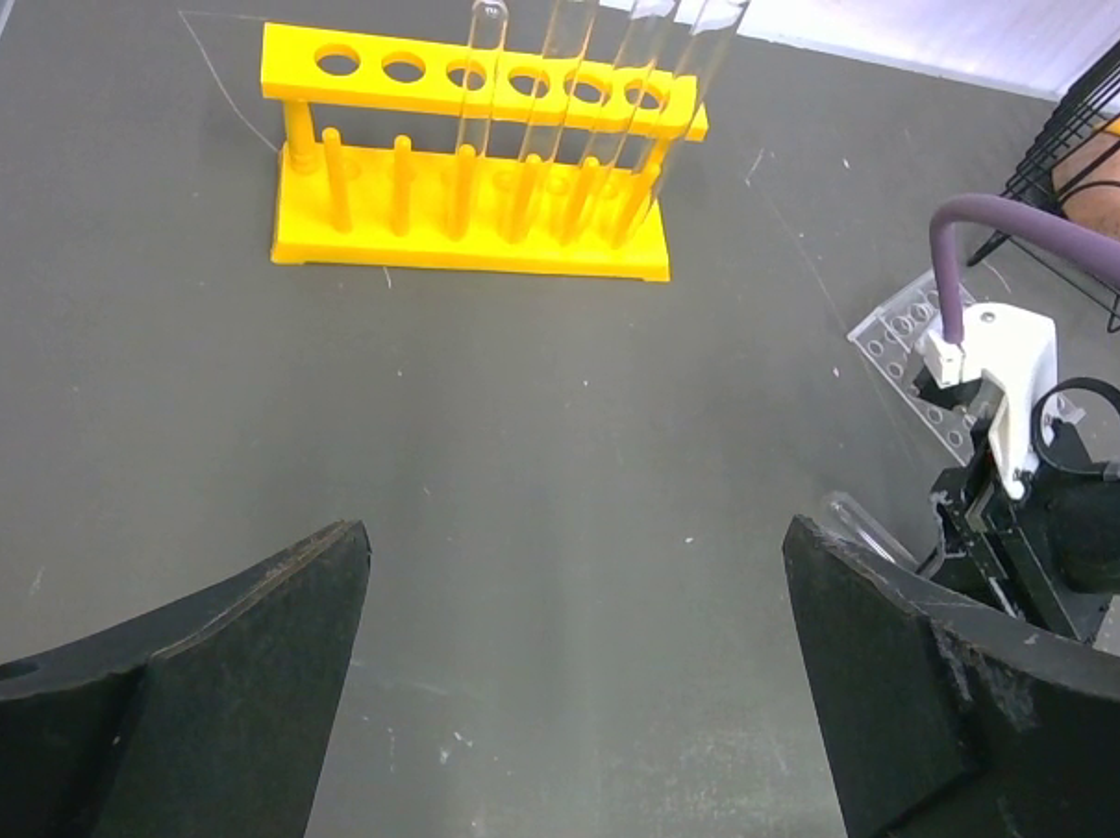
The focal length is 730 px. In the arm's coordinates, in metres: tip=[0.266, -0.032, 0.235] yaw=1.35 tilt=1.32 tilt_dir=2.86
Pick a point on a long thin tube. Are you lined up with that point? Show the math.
Long thin tube: at (478, 97)
Spot straight below the gripper: (470, 676)
Offset right in the image ~ -0.023 m
Offset up in the image ~ 0.267 m
Image right, in the arm's axes = (cos(yaw), sin(yaw)) = (cos(1.35), sin(1.35)) = (0.219, 0.976)
Image up, in the arm's axes = (-sin(yaw), cos(yaw)) = (-0.976, 0.219)
Move = offset right * image right + offset up * image up = -0.023 * (0.219, 0.976) + 0.267 * (-0.976, 0.219) = (-0.266, 0.036) m
Goal = tip + move = (0.266, -0.032) + (-0.266, 0.036) = (0.000, 0.004) m
Distance to move = sqrt((-0.266)**2 + 0.036**2) = 0.268 m
Lined up (within 0.02 m)? 0.268 >= 0.02, so no
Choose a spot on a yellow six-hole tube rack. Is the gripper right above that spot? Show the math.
Yellow six-hole tube rack: at (397, 204)
Spot straight below the gripper: (470, 676)
Offset right in the image ~ -0.061 m
Offset up in the image ~ 0.243 m
Image right, in the arm's axes = (cos(yaw), sin(yaw)) = (cos(1.35), sin(1.35)) = (0.219, 0.976)
Image up, in the arm's axes = (-sin(yaw), cos(yaw)) = (-0.976, 0.219)
Move = offset right * image right + offset up * image up = -0.061 * (0.219, 0.976) + 0.243 * (-0.976, 0.219) = (-0.251, -0.006) m
Goal = tip + move = (0.266, -0.032) + (-0.251, -0.006) = (0.015, -0.038) m
Distance to move = sqrt((-0.251)**2 + (-0.006)**2) = 0.251 m
Lined up (within 0.02 m)? 0.251 >= 0.02, so no
